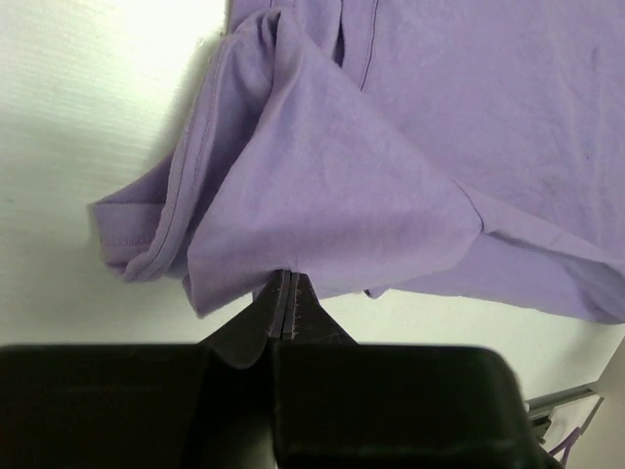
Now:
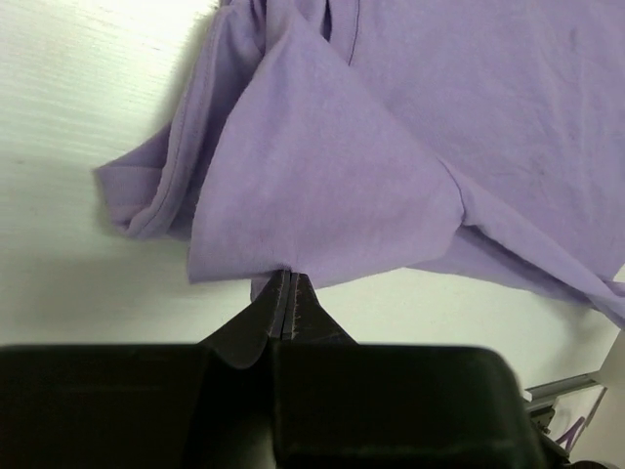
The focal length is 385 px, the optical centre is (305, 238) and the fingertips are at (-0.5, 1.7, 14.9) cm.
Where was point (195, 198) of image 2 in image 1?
[194, 231]
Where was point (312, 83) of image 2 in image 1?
[322, 109]
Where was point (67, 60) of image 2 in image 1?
[60, 92]
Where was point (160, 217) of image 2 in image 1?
[159, 261]
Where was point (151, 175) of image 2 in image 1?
[150, 211]
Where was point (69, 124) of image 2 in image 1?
[62, 160]
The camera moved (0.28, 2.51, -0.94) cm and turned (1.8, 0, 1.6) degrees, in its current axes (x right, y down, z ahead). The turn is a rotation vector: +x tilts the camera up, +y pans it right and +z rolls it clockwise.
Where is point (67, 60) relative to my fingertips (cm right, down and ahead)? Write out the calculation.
In image 1: (60, 92)
Lens distortion: small
Corrected for the turn = (60, 92) rotated by (-1.8, 0, -1.6) degrees = (59, 112)
Parallax in y = 112 − 60 = 52 px
Pixels from centre = 112 − 238 = -126 px
Depth = (focal length × move down − pixels from centre × move ahead) ÷ parallax = (385 × 2.51 − (-126) × (-0.94)) ÷ 52 = (966.35 − 118.44) ÷ 52 = 847.91 ÷ 52 = 16.3 cm
Right of the camera ≈ -10.2 cm
Down from the camera ≈ -7.7 cm
From the fingertips = (right, down, depth) − fingertips = (-10.2, -7.7, 16.3) − (-0.5, 1.7, 14.9) = (-9.7, -9.4, 1.4) cm
Between the fingers? no
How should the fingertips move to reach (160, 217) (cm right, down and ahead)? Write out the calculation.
In image 1: (159, 261)
Lens distortion: small
Corrected for the turn = (159, 261) rotated by (-1.8, 0, -1.6) degrees = (159, 277)
Parallax in y = 277 − 217 = 60 px
Pixels from centre = 277 − 238 = 39 px
Depth = (focal length × move down − pixels from centre × move ahead) ÷ parallax = (385 × 2.51 − 39 × (-0.94)) ÷ 60 = (966.35 − (-36.66)) ÷ 60 = 1003.01 ÷ 60 = 16.7 cm
Right of the camera = (x − centre x) × depth ÷ focal length = (160 − 305) × 16.7 ÷ 385 = -6.3 cm
Down from the camera = (y − centre y) × depth ÷ focal length = (217 − 238) × 16.7 ÷ 385 = -0.9 cm
From the fingertips = (right, down, depth) − fingertips = (-6.3, -0.9, 16.7) − (-0.5, 1.7, 14.9) = (-5.8, -2.6, 1.8) cm
Between the fingers? no
